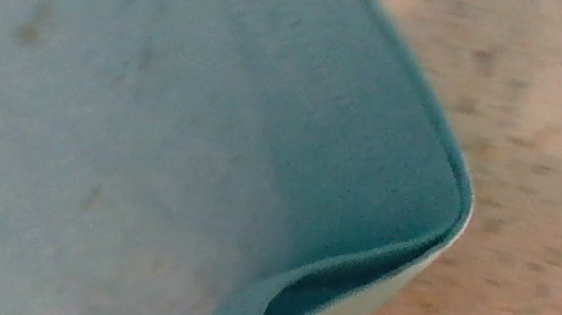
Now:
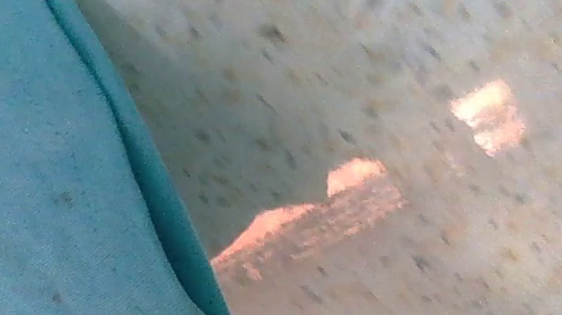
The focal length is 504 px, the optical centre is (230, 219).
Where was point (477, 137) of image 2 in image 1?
out of view
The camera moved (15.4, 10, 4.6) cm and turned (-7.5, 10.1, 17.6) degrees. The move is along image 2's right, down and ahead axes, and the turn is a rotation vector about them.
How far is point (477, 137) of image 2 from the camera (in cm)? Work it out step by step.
Match in image 1: out of view, so can't triangulate
Depth ≈ 10.7 cm
